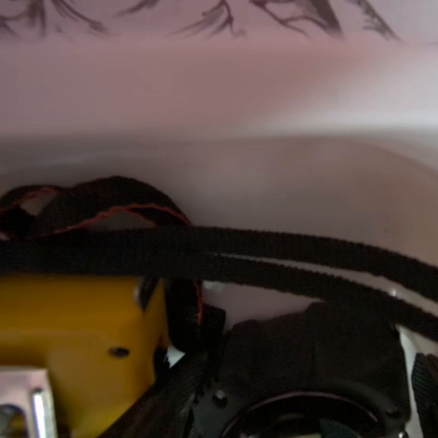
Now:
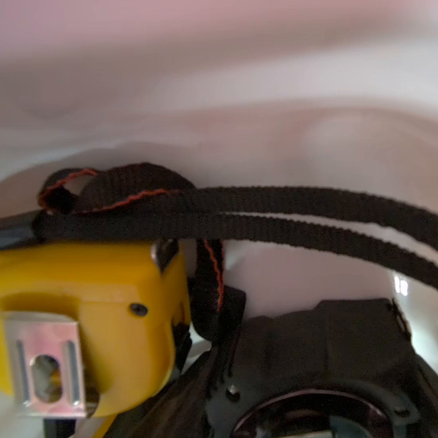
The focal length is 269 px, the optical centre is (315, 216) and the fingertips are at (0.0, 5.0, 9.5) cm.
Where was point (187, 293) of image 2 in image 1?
[165, 313]
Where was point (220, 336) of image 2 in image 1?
[205, 342]
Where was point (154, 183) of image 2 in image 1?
[127, 198]
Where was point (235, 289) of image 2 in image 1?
[215, 308]
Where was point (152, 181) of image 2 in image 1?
[124, 196]
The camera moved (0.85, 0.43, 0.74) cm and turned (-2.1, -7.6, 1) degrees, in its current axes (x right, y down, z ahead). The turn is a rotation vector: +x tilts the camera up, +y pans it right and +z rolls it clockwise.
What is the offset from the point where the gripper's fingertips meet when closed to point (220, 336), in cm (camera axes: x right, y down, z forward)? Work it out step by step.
Same point in image 1: (205, 342)
Lens distortion: small
Corrected for the turn = (205, 342) rotated by (2.1, 7.6, -1) degrees = (248, 327)
Parallax in x = 248 - 220 = 28 px
Pixels from centre = 248 - 315 = -67 px
Depth = (focal length · move right - pixels from centre · move ahead) / parallax = (269 · 0.85 - (-67) · 0.74) / 28 = (228.65 - (-49.58)) / 28 = 278.23 / 28 = 9.9 cm
Right of the camera ≈ -3.5 cm
Down from the camera ≈ 4.2 cm
Offset = (right, down, depth) - fingertips = (-3.5, 4.2, 9.9) - (0.0, 5.0, 9.5) = (-3.5, -0.8, 0.4) cm
Would closing now pinch that exact spot? maybe
